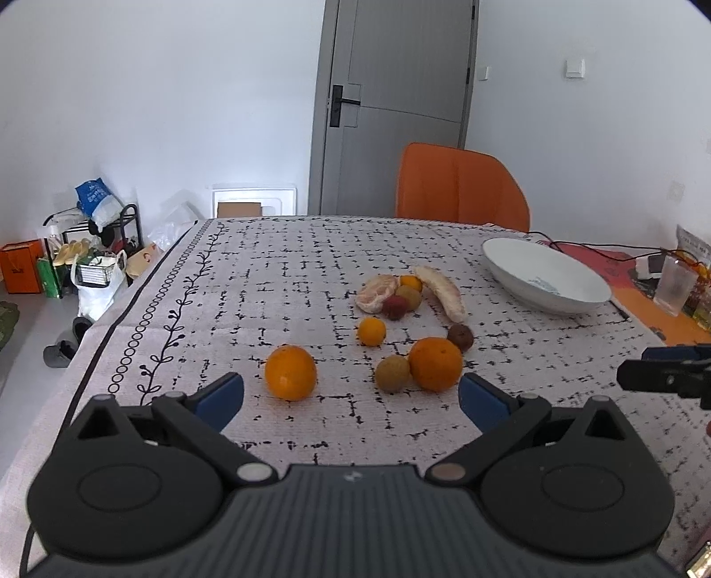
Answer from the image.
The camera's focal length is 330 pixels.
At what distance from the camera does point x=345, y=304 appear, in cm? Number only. 33.9
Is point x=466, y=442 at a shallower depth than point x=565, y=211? Yes
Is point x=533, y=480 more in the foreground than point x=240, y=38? Yes
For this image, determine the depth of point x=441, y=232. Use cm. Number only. 58.0
